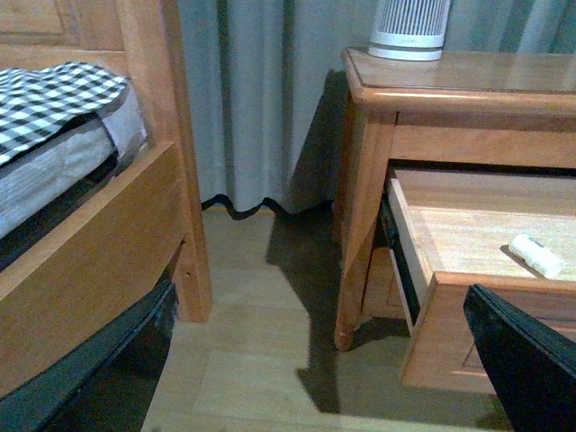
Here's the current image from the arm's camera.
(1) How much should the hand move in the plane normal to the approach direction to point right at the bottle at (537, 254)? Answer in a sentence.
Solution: To center the bottle at (537, 254) on the tool axis, the gripper moves 21.3 cm to the right and 11.4 cm down.
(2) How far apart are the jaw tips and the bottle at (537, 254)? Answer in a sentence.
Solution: The distance separating the bottle at (537, 254) from the fingertips is 30.2 cm.
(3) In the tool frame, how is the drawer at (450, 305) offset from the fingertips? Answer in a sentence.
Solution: In the gripper's frame, the offset from the fingertips to the drawer at (450, 305) is 10.9 cm to the right, 11.3 cm down and 11.6 cm forward.
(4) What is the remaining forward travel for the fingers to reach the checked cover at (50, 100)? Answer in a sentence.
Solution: Looking down the gripper's axis, the fingertips are behind the checked cover at (50, 100) by 30.5 cm.
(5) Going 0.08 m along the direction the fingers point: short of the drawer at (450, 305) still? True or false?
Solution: True
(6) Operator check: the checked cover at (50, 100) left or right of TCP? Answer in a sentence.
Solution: The side of the gripper that the checked cover at (50, 100) is on is the left.
